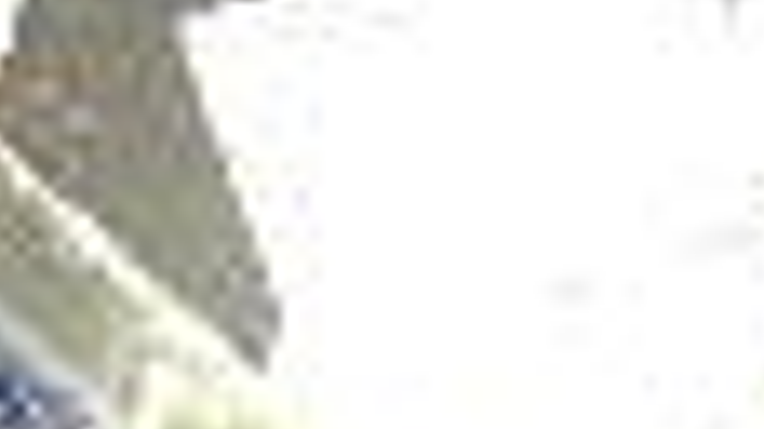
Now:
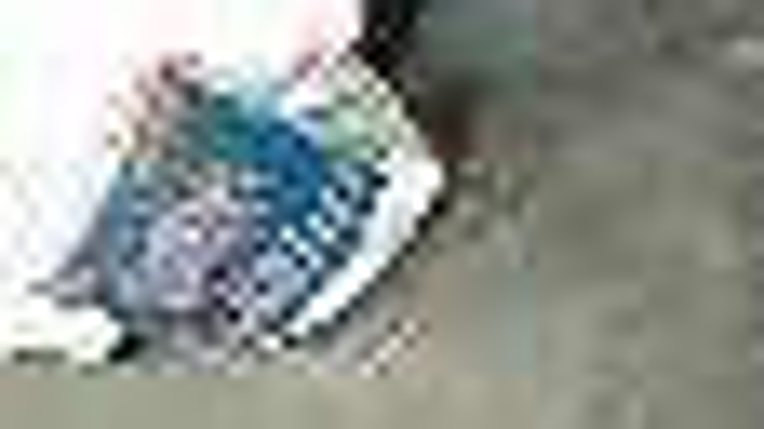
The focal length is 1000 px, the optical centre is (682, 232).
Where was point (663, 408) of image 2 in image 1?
out of view
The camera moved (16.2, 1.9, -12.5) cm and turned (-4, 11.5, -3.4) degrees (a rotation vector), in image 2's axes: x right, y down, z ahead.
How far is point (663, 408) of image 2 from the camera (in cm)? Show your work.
In image 1: out of view, so can't triangulate
Depth by eye ≈ 28.3 cm
